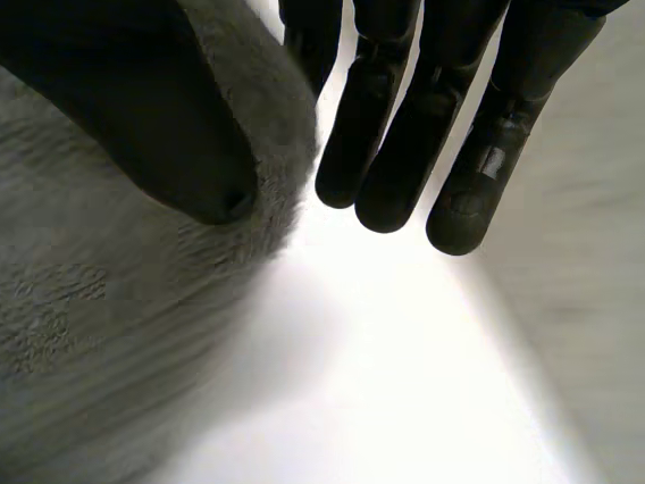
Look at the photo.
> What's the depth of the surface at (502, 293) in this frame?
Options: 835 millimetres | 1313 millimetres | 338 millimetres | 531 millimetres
531 millimetres
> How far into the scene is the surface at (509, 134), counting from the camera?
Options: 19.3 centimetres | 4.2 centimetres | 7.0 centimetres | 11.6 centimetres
11.6 centimetres
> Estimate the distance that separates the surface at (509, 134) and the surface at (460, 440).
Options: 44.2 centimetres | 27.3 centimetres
27.3 centimetres
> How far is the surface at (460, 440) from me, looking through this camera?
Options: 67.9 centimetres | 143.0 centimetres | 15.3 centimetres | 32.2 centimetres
32.2 centimetres
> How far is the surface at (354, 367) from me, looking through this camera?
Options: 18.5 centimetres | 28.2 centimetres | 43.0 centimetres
28.2 centimetres
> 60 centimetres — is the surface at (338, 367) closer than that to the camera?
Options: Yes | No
Yes
